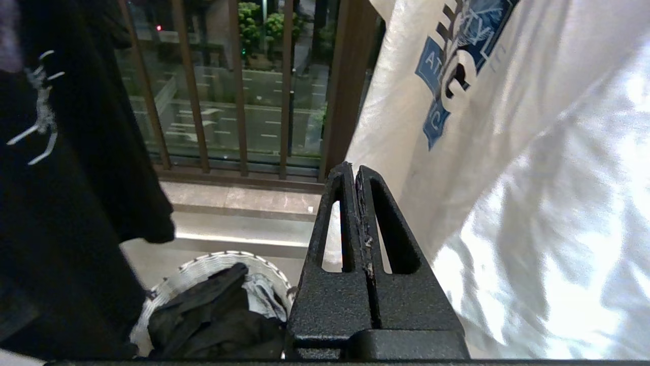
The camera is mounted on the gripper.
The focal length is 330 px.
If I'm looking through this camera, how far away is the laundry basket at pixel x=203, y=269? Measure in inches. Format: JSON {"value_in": 33.5}
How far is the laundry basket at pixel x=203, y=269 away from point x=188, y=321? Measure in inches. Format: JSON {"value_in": 5.4}
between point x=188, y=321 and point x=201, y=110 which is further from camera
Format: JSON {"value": "point x=201, y=110"}
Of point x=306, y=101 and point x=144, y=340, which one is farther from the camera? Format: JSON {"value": "point x=306, y=101"}
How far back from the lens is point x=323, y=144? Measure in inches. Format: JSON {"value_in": 41.2}
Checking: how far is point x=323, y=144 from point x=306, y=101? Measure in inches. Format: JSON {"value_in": 6.3}
